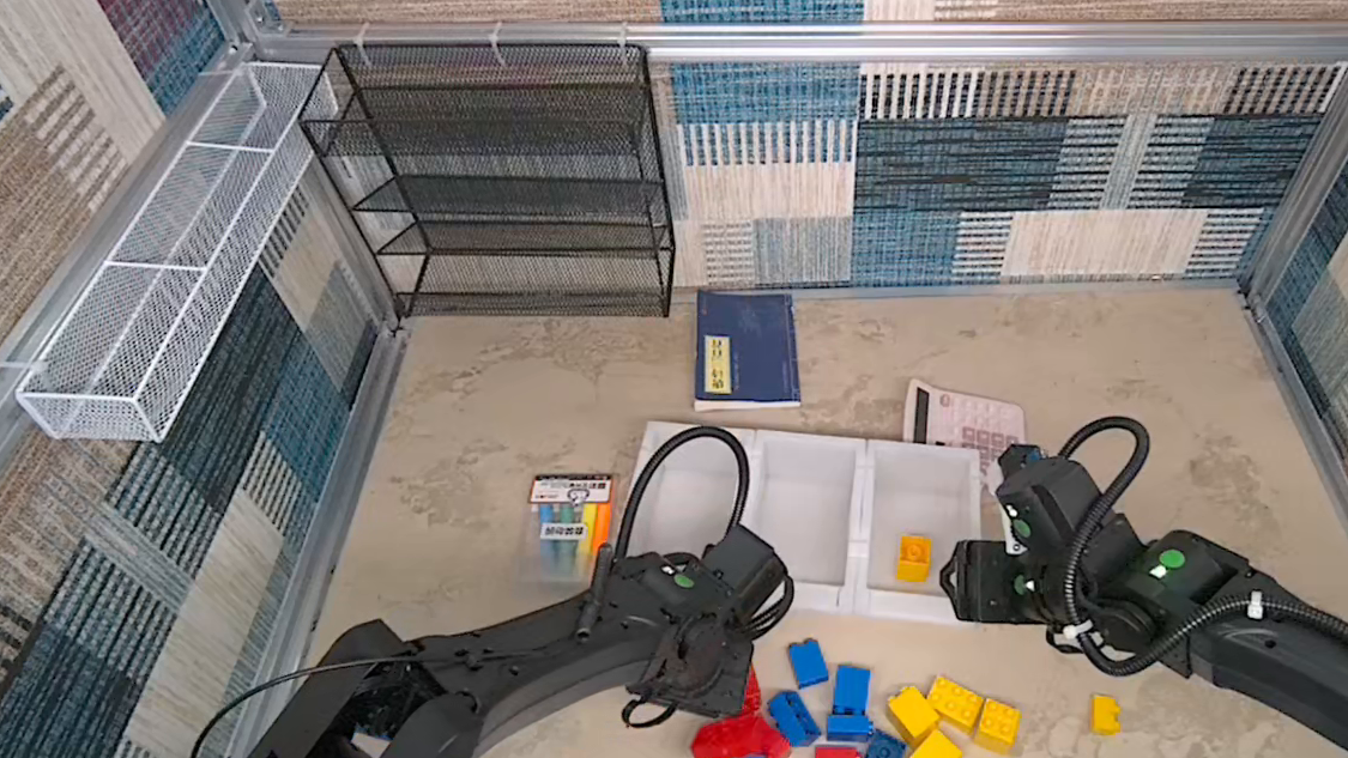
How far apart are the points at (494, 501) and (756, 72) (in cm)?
56.6
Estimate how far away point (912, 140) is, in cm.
109.1
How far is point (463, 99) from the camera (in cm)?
102.9
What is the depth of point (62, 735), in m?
0.709
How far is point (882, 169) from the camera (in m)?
1.126
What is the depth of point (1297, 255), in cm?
118.4
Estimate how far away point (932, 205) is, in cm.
116.6
